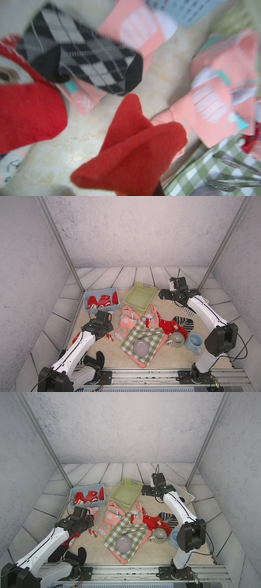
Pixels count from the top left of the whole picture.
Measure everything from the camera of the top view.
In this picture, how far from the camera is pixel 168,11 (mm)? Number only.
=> 203
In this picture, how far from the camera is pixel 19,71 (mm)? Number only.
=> 164
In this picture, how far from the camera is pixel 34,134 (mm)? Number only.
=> 168
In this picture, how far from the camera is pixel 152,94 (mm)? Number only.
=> 217
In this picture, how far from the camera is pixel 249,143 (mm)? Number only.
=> 224
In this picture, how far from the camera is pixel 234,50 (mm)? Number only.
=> 152
